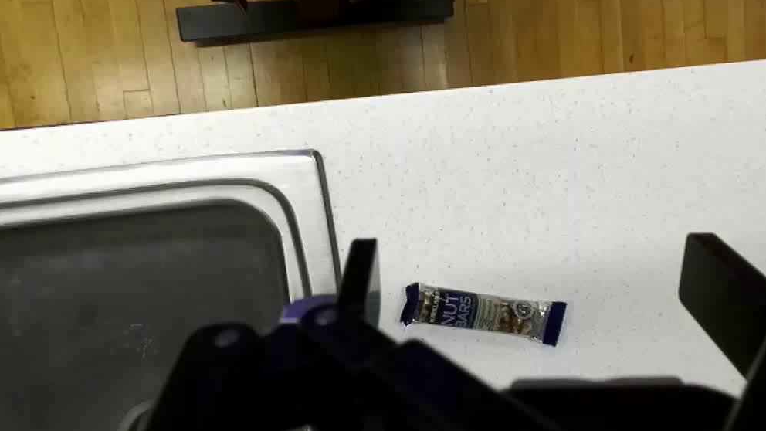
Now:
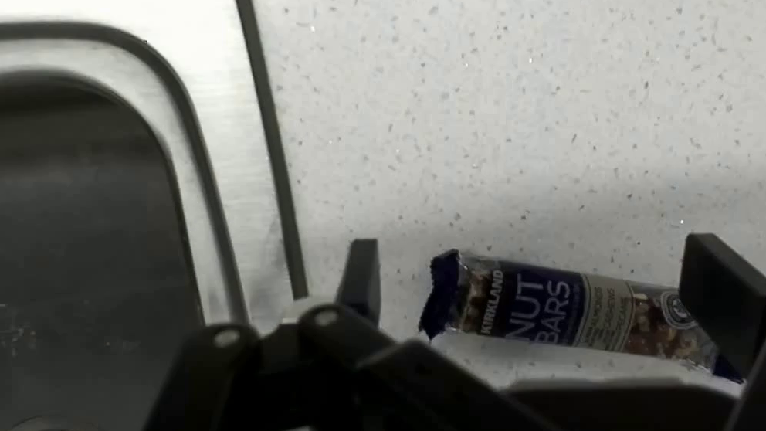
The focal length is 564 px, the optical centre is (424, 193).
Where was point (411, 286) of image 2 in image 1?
[395, 300]
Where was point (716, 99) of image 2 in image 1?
[537, 210]
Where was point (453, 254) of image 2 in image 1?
[416, 284]
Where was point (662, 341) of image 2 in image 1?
[515, 325]
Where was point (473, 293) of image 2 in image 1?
[425, 302]
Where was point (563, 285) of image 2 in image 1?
[467, 298]
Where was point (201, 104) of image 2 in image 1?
[299, 215]
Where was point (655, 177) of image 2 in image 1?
[511, 246]
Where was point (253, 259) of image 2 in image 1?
[321, 290]
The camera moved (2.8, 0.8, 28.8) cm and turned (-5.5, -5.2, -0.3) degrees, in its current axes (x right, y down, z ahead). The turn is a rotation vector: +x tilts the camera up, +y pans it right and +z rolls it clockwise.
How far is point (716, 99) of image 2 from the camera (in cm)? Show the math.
Same point in image 1: (537, 210)
Lens distortion: small
Without the rotation = (537, 210) rotated by (5.5, 5.2, 0.3) degrees = (592, 156)
Parallax in x = 592 − 716 = -124 px
Pixels from centre = 592 − 424 = 168 px
Depth = (focal length × move right − pixels from centre × move ahead) ÷ parallax = (564 × 2.8 − 168 × 28.8) ÷ (-124) = (1579.2 − 4838.4) ÷ (-124) = -3259.2 ÷ (-124) = 26.3 cm
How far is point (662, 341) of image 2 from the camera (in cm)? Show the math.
Same point in image 1: (515, 325)
Lens distortion: small
Without the rotation = (515, 325) rotated by (5.5, 5.2, 0.3) degrees = (566, 271)
Parallax in x = 566 − 662 = -96 px
Pixels from centre = 566 − 424 = 142 px
Depth = (focal length × move right − pixels from centre × move ahead) ÷ parallax = (564 × 2.8 − 142 × 28.8) ÷ (-96) = (1579.2 − 4089.6) ÷ (-96) = -2510.4 ÷ (-96) = 26.2 cm
